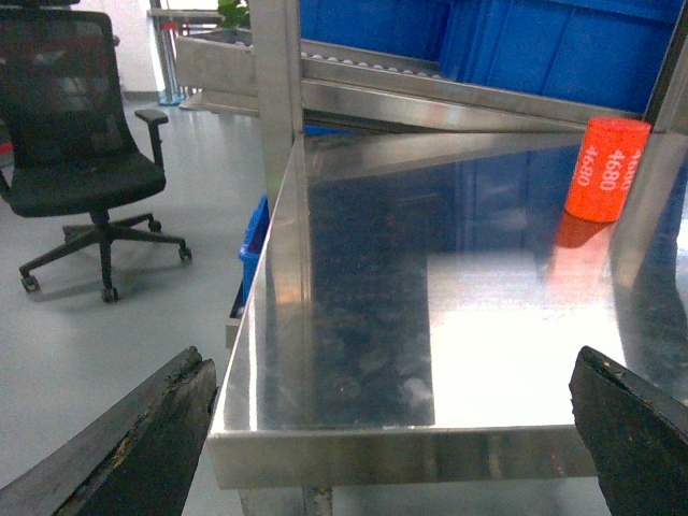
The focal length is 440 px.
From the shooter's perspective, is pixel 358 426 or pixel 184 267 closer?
pixel 358 426

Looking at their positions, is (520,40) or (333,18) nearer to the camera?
(520,40)

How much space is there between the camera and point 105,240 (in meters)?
1.805

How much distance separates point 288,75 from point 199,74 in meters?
0.148

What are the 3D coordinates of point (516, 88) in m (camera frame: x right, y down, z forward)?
(0.286, -0.312, 0.752)

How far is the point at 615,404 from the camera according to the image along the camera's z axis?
8.3cm

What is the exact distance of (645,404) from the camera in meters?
0.075

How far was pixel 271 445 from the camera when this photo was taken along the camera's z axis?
0.201m

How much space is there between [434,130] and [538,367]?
0.549 metres

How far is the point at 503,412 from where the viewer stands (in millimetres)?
209

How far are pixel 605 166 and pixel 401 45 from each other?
933 millimetres

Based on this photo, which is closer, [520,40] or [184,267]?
[520,40]

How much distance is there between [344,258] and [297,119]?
0.403m

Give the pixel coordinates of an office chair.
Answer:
[81, 151]

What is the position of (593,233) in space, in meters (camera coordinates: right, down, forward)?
(0.216, -0.030, 0.385)

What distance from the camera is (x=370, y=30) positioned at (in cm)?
112.9

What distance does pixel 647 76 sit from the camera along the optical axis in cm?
73.1

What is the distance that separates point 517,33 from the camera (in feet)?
2.311
